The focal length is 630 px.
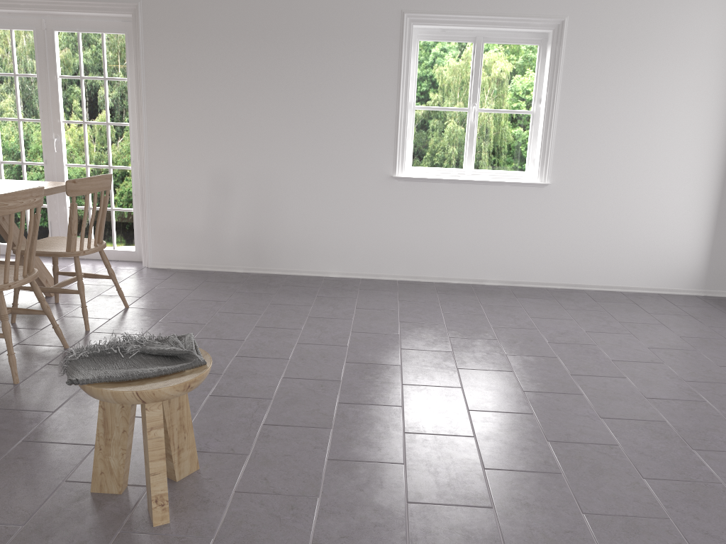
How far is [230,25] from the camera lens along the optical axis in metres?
4.82

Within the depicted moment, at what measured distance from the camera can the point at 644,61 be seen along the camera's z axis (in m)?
4.75

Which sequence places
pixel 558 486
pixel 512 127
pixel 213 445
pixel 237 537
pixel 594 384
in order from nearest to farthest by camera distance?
1. pixel 237 537
2. pixel 558 486
3. pixel 213 445
4. pixel 594 384
5. pixel 512 127

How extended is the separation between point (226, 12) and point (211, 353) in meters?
2.77

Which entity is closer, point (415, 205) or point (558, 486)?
point (558, 486)

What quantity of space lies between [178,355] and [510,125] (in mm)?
3782

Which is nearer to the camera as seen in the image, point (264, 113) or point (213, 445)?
point (213, 445)

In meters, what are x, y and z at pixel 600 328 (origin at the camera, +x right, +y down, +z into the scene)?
(1.58, 0.38, 4.20)

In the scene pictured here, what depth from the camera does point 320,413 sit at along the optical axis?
111 inches

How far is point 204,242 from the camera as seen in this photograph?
5.23 meters

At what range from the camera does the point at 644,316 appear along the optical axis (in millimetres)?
4493

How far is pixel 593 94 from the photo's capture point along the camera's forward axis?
482cm

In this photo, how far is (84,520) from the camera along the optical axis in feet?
6.64

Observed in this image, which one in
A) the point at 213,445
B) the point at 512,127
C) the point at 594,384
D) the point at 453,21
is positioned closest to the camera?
the point at 213,445

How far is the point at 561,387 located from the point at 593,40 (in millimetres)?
2875

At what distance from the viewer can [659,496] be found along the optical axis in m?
2.30

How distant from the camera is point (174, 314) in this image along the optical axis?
4116 millimetres

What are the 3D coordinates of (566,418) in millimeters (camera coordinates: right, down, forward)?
(934, 671, 2881)

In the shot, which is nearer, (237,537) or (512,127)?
(237,537)

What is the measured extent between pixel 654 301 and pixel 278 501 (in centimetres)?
380

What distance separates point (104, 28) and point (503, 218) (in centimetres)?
355

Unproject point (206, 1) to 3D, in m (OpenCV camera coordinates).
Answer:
(-1.19, -2.06, 4.78)

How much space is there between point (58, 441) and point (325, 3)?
3.64 meters
